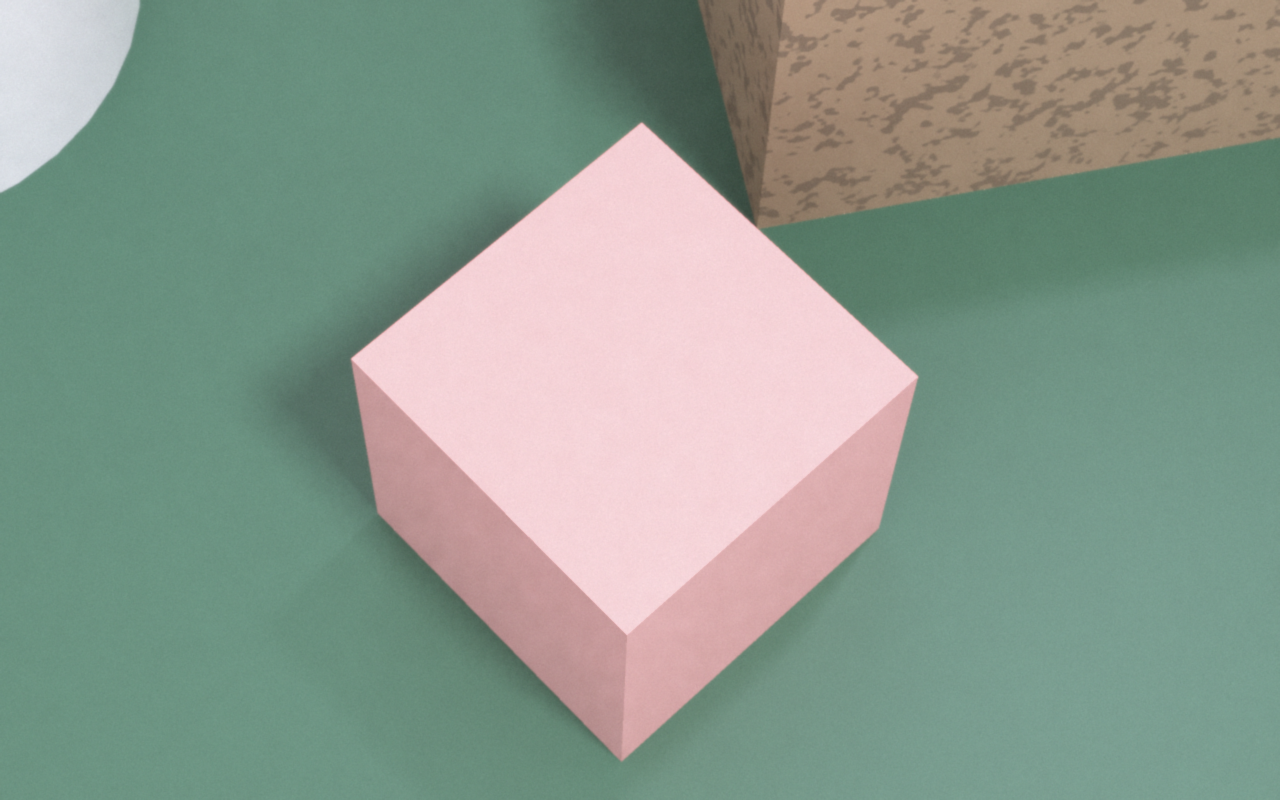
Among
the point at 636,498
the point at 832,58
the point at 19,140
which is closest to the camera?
the point at 636,498

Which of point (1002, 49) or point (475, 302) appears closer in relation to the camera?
point (475, 302)

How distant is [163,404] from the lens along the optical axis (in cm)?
39.5

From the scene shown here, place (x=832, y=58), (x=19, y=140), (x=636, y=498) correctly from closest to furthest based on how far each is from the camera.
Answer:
(x=636, y=498) < (x=832, y=58) < (x=19, y=140)

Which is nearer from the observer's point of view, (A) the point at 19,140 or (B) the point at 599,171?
(B) the point at 599,171

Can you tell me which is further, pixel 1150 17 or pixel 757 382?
pixel 1150 17

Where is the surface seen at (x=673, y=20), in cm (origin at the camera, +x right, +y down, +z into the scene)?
(0.5, -5.9, 42.5)

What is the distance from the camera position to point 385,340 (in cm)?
34.4

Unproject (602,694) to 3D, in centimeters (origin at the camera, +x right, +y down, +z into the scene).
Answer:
(-0.5, 3.8, 35.7)

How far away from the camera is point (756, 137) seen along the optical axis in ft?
1.295

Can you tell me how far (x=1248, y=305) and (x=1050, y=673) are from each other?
0.066 m

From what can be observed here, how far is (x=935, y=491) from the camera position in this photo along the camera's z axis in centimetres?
39.2

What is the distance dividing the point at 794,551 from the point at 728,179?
0.243ft

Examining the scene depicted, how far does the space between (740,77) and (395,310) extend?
61 millimetres

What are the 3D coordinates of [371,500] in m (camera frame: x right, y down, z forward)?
(-0.038, 0.014, 0.390)

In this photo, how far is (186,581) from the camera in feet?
1.260

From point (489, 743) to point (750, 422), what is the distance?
0.215 ft

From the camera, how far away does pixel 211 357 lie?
0.399 metres

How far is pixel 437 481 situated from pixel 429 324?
0.021 m

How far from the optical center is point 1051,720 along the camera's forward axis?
1.240 feet

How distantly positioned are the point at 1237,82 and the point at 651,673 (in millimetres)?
127

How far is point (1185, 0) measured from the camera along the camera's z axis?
1.229 ft

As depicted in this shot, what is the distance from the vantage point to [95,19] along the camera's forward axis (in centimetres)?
40.2
